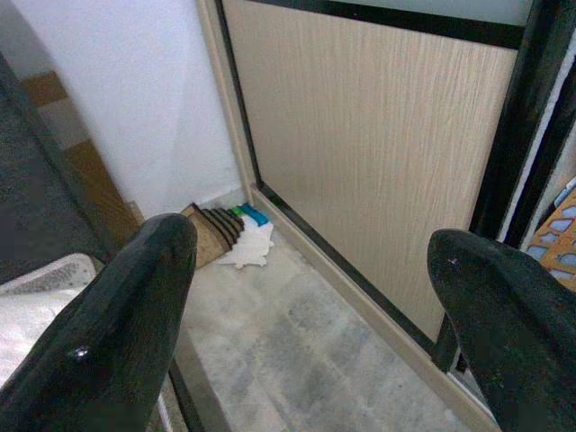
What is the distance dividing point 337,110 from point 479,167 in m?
0.289

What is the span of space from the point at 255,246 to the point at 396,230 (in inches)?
22.44

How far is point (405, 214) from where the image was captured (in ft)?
2.071

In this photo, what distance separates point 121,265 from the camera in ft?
0.230

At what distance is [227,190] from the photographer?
4.150 feet

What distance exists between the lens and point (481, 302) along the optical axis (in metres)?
0.077

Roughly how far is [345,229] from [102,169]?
676 millimetres

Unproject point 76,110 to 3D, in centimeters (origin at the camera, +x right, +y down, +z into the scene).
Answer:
(-54.1, -26.5, 91.7)

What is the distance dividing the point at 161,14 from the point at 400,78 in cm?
71.5

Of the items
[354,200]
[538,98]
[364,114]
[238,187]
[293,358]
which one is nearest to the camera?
[538,98]

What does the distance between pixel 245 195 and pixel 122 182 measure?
1.330 ft

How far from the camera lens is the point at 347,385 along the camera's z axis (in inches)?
31.95

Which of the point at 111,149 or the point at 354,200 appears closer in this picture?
the point at 354,200

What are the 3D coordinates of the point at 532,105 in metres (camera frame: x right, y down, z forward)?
(0.248, -0.113, 0.376)

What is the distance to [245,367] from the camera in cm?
86.7

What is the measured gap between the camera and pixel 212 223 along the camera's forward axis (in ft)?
3.796

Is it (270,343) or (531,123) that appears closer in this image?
(531,123)

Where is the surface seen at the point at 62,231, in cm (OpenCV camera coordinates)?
(-41.9, 3.0, 66.8)

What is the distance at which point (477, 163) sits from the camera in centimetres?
46.1

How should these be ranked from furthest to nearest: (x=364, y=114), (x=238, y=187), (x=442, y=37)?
(x=238, y=187), (x=364, y=114), (x=442, y=37)

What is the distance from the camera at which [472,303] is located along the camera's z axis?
8.0 centimetres

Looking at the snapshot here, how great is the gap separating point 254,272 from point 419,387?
0.524m

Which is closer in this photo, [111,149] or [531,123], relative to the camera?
[531,123]
